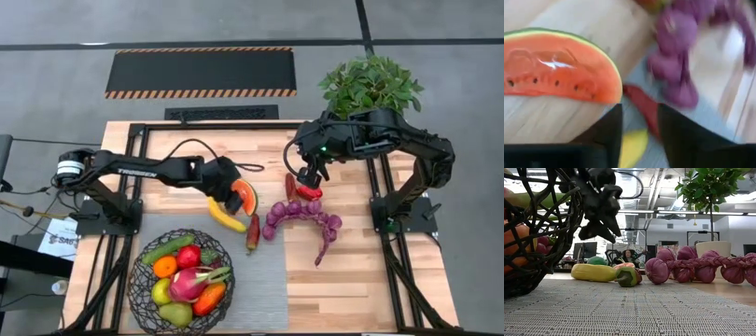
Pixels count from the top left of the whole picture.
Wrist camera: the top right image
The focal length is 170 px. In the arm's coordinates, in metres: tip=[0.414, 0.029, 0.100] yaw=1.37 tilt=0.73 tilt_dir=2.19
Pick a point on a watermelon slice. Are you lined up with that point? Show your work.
Watermelon slice: pixel (541, 65)
Spot straight below the gripper: (588, 110)
Offset right in the image ≈ -0.056 m
Offset up in the image ≈ 0.041 m
Image right, in the arm's axes = (cos(yaw), sin(yaw)) = (cos(1.37), sin(1.37)) = (0.199, 0.980)
Image up, in the arm's axes = (-sin(yaw), cos(yaw)) = (-0.980, 0.199)
Move = offset right × image right + offset up × image up = -0.056 × (0.199, 0.980) + 0.041 × (-0.980, 0.199) = (-0.051, -0.047) m
Goal = tip + move = (0.414, 0.029) + (-0.051, -0.047) = (0.363, -0.018) m
Length of the move = √((-0.051)² + (-0.047)²) = 0.069 m
Lined up (within 0.02 m)? 0.069 ≥ 0.02, so no
